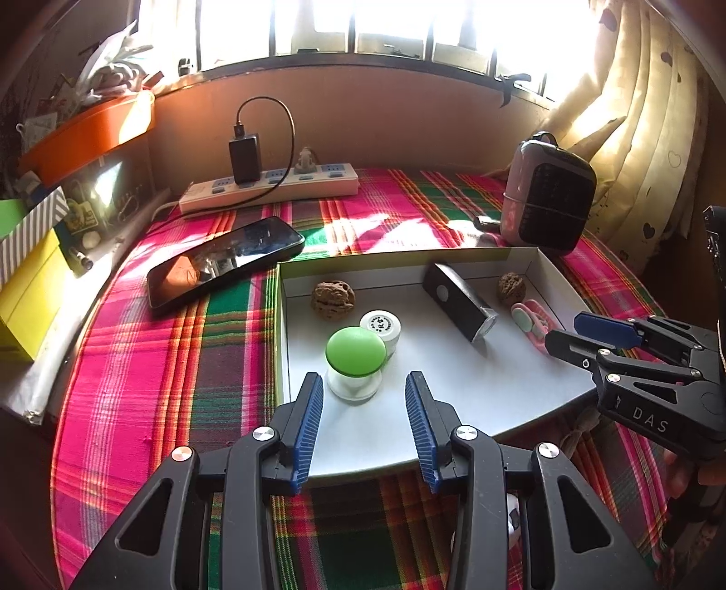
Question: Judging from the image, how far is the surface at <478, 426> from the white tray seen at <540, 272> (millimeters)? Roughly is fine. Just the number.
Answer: 170

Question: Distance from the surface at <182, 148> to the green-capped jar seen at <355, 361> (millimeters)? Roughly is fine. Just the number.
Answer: 527

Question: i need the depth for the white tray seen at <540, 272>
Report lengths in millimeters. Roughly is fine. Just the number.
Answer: 234

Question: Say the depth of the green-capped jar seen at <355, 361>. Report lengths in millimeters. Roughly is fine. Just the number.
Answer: 146

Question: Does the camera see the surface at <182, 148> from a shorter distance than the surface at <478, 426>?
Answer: no

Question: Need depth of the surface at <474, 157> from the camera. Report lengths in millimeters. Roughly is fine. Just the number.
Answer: 479

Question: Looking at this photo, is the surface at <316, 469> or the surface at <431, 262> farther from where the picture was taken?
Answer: surface at <431, 262>

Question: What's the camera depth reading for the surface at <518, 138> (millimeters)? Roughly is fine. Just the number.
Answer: 444

